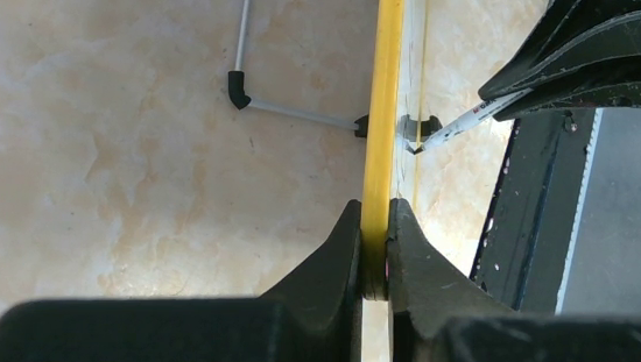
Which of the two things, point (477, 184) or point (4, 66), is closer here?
point (4, 66)

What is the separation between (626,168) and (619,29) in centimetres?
45.6

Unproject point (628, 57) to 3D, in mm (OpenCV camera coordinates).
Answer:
(152, -60, 228)

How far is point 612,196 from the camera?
1.862 ft

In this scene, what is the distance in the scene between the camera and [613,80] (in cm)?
23.5

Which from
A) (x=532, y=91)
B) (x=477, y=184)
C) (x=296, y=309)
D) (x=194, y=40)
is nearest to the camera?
(x=296, y=309)

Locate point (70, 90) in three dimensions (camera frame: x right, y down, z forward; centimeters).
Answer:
(-14.0, -5.2, 29.8)

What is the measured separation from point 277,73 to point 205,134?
6.9cm

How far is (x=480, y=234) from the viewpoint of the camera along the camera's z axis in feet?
1.495

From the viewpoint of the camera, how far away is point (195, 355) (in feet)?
0.109

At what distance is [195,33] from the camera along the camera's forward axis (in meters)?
0.335

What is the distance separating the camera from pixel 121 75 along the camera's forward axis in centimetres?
31.2

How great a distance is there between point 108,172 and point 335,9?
0.205 m

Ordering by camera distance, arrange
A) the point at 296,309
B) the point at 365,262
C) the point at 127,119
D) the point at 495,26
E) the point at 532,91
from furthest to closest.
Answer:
the point at 495,26 > the point at 127,119 > the point at 532,91 > the point at 365,262 > the point at 296,309

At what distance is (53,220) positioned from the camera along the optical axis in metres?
0.290

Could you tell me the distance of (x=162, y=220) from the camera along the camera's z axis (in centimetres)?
31.8

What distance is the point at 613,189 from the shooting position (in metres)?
0.569

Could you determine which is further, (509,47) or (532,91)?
(509,47)

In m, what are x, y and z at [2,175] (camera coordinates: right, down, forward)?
(-0.164, -0.004, 0.280)

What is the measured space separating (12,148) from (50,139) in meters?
0.018

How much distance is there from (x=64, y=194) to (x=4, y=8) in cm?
10.6

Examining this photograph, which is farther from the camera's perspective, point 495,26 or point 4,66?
point 495,26

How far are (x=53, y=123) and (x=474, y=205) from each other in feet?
1.104
